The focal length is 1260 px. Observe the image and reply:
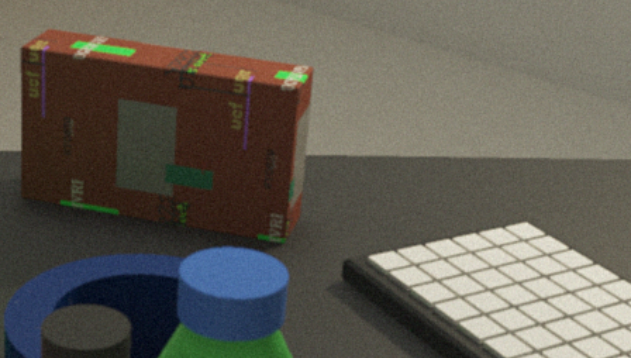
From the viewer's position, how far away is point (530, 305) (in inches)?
25.10

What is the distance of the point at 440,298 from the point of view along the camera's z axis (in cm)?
63.6

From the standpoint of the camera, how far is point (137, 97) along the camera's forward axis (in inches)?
27.54

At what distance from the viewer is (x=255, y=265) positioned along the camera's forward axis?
35.0 centimetres

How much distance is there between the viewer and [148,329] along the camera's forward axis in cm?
57.6

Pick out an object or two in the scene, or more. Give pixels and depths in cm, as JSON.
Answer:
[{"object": "box", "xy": [165, 133], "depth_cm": 70.4}]

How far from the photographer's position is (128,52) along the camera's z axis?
708 millimetres

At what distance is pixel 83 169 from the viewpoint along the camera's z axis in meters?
0.72
